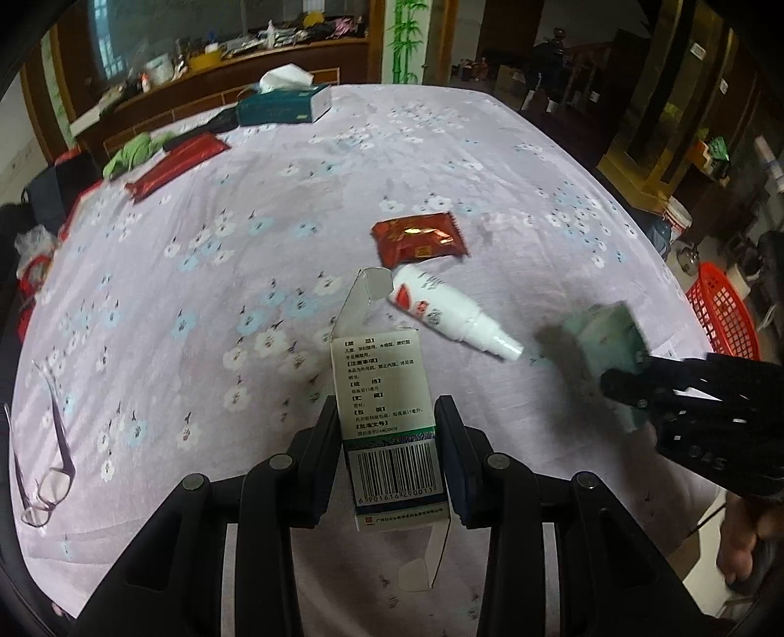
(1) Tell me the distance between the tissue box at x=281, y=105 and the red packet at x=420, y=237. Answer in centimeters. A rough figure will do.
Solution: 37 centimeters.
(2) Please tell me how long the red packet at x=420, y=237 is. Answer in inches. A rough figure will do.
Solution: 3 inches.
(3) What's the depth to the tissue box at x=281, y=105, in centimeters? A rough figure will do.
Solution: 36 centimeters.
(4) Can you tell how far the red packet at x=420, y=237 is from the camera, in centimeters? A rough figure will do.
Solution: 23 centimeters.
